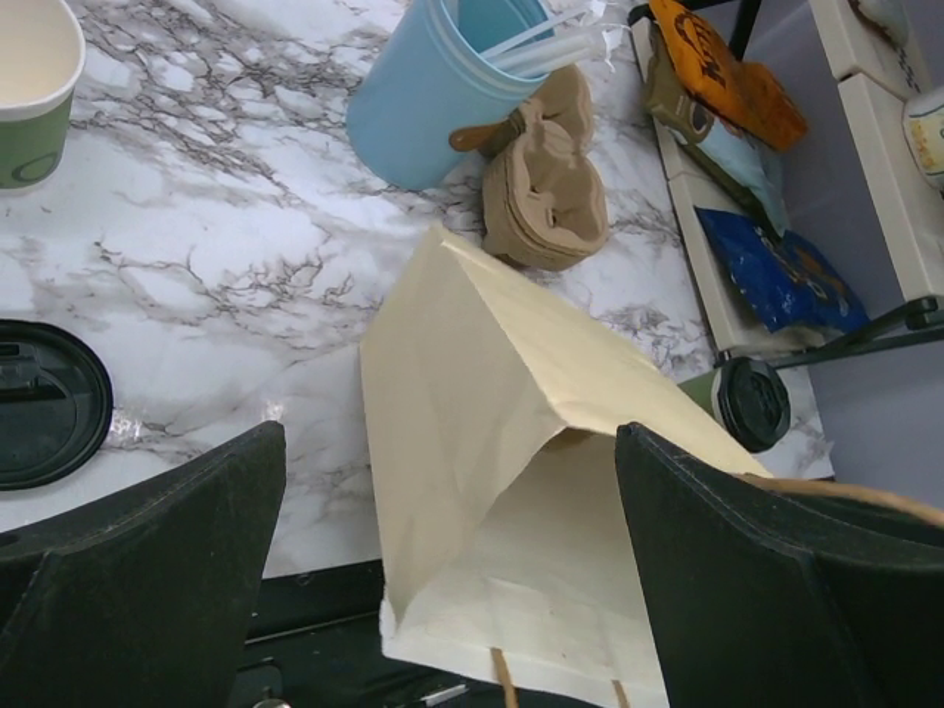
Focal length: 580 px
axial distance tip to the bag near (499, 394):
5.3 cm
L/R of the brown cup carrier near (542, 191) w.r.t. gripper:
right
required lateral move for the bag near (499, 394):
right
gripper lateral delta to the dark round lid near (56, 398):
left 23.1 cm
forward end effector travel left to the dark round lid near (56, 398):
11.0 cm
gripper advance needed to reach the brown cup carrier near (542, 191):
38.4 cm
